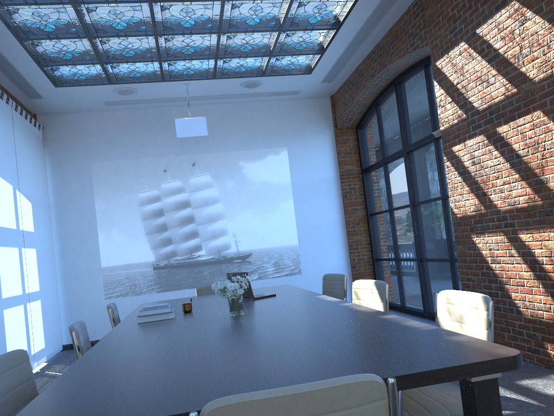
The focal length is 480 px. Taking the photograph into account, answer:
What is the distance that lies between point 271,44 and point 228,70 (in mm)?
1012

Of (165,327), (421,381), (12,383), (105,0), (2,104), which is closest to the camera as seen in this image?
(421,381)

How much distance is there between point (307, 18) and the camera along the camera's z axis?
230 inches

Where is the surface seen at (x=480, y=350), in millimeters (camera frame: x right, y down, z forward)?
(774, 468, 1825)

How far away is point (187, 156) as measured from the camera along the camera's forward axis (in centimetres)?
854

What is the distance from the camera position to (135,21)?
5430 mm

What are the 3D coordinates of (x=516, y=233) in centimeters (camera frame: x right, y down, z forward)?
(215, 5, 429)

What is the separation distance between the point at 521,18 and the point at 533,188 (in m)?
1.40

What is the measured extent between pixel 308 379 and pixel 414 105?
597 centimetres

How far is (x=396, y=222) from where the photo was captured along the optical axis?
7890mm

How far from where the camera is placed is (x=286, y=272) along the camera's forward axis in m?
8.72

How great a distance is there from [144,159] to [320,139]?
321 centimetres

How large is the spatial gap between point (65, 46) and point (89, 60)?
1.58 ft

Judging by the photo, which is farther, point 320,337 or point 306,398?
point 320,337

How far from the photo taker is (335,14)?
582cm

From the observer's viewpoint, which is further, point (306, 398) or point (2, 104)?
point (2, 104)

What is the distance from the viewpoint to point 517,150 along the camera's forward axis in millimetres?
4165

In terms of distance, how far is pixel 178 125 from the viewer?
23.9 ft

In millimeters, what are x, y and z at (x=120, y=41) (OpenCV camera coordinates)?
(-1912, -2273, 5874)

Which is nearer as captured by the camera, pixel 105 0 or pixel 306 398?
pixel 306 398

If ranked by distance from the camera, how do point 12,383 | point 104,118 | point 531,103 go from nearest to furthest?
point 12,383
point 531,103
point 104,118

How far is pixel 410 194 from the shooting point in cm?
714

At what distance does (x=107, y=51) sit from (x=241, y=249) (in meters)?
3.93
